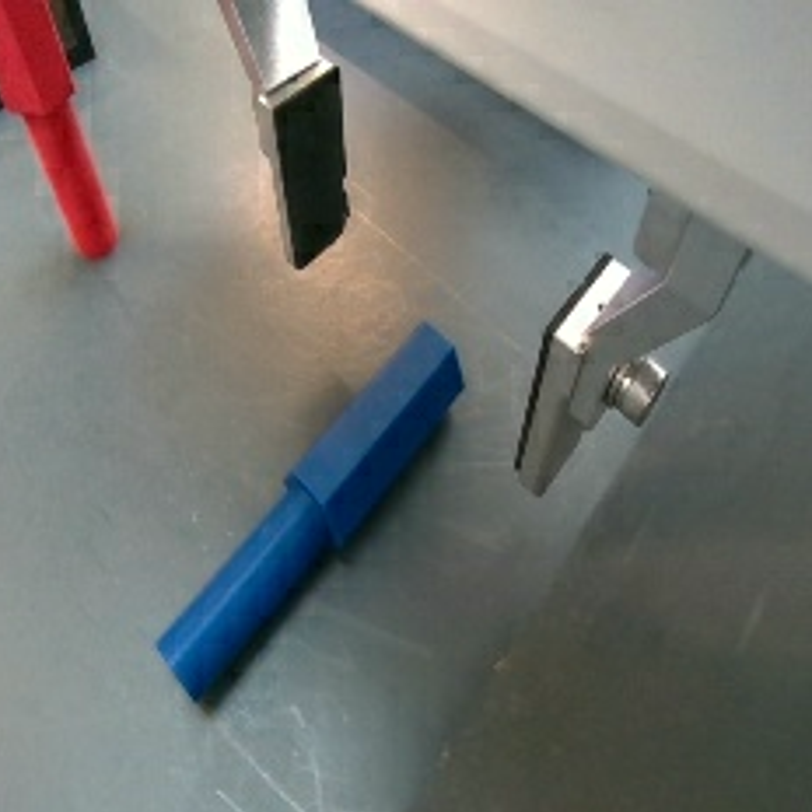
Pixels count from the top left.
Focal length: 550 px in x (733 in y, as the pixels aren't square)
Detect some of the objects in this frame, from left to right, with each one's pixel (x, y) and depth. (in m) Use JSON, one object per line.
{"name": "black plastic part", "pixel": [309, 138], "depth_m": 0.151}
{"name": "blue plastic peg", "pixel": [348, 470], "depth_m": 0.143}

